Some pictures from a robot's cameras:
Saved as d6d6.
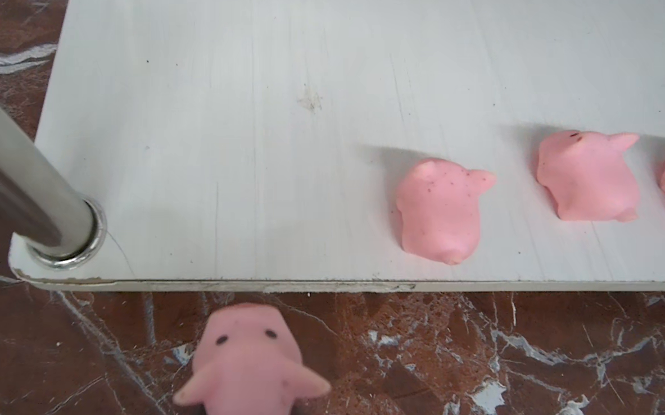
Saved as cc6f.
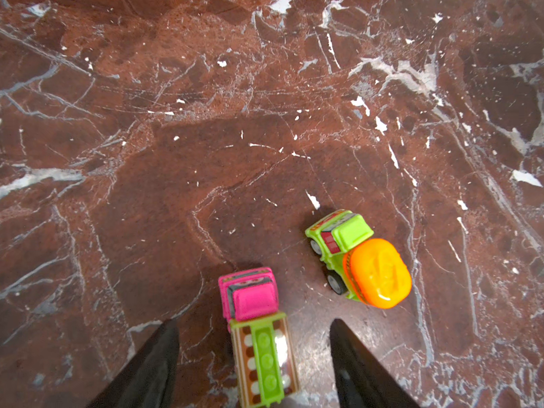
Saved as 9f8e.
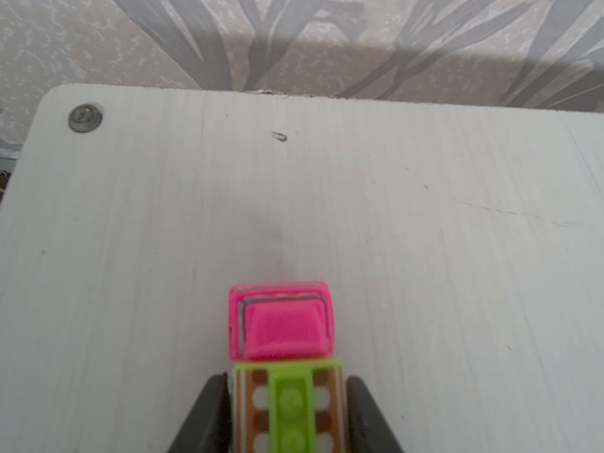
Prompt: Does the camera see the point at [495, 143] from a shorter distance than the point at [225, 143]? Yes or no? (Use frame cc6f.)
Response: No.

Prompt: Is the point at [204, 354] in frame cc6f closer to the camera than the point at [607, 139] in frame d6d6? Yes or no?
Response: Yes.

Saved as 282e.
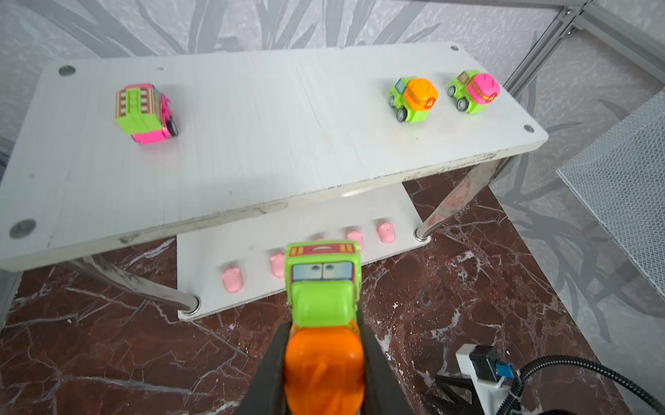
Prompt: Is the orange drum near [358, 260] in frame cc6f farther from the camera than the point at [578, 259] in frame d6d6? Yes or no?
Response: No.

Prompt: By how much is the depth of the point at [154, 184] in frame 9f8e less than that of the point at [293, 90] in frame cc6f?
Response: 3.7 cm.

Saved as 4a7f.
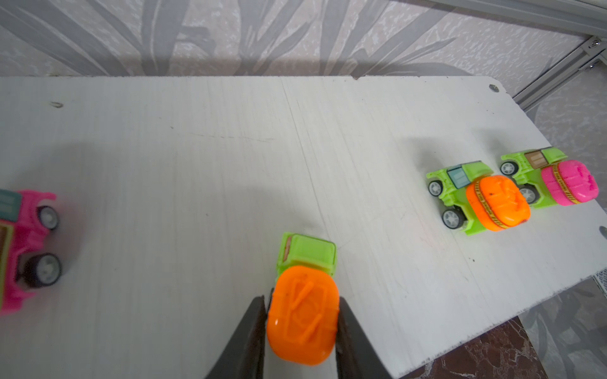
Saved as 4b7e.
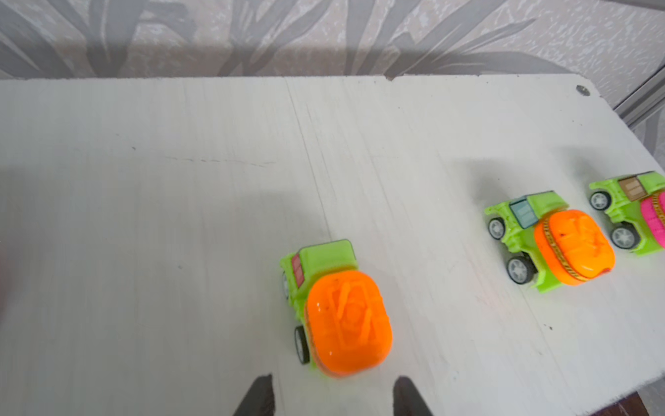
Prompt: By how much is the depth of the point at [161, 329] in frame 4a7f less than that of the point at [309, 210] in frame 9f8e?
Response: 4.9 cm.

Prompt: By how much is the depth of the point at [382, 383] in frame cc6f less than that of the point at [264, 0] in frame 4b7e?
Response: 26.9 cm.

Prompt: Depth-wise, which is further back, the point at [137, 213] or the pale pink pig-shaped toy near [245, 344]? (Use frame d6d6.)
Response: The point at [137, 213].

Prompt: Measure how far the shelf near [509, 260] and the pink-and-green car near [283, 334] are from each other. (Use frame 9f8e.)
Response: 10.0 cm.

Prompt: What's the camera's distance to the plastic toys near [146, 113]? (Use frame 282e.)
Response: 16.8 cm.

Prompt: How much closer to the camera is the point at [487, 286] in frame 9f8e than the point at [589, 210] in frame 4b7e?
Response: 6.6 cm.

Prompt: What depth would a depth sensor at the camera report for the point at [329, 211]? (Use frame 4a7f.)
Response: 13.5 cm.

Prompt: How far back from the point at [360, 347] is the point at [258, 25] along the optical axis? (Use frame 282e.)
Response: 33.7 cm.

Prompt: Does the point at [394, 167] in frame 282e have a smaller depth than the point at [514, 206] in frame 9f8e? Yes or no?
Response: No.

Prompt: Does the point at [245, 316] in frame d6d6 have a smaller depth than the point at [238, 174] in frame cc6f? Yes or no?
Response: Yes.

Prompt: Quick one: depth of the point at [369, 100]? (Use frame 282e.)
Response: 26.2 cm.

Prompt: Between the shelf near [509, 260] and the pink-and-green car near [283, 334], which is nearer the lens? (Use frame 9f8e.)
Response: The pink-and-green car.

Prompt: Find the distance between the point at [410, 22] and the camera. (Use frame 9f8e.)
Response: 33.0 cm.

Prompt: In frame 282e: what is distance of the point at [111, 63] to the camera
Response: 23.7 cm.

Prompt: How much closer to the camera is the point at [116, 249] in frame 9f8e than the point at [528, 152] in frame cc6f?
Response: 8.8 cm.

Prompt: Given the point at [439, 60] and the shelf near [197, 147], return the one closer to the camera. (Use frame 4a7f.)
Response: The shelf near [197, 147].

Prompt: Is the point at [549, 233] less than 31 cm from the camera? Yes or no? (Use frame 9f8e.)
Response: Yes.

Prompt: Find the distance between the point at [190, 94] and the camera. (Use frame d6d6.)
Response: 18.1 cm.

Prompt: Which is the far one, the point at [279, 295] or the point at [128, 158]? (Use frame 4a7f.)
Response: The point at [128, 158].

